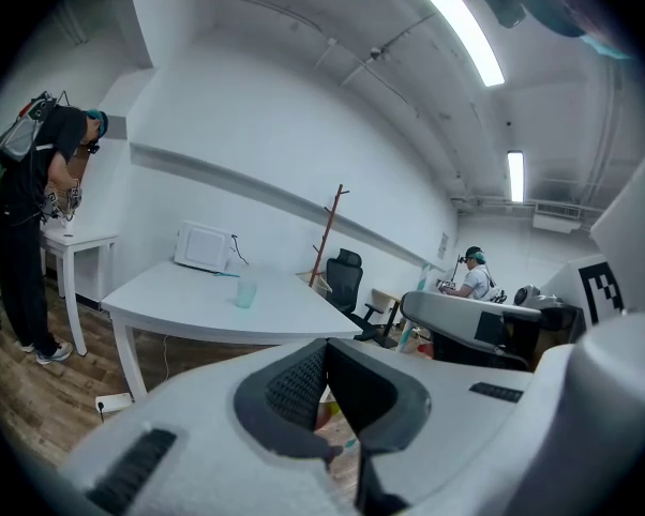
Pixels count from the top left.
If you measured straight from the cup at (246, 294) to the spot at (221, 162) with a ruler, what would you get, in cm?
114.3 centimetres
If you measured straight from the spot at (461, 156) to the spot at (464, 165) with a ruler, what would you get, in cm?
24.8 centimetres
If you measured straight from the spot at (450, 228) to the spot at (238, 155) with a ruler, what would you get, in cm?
403.7 centimetres
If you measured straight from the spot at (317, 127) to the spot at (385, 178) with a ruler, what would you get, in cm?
102.8 centimetres
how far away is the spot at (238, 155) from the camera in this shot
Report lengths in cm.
110.6 centimetres
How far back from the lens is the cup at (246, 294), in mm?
576 millimetres
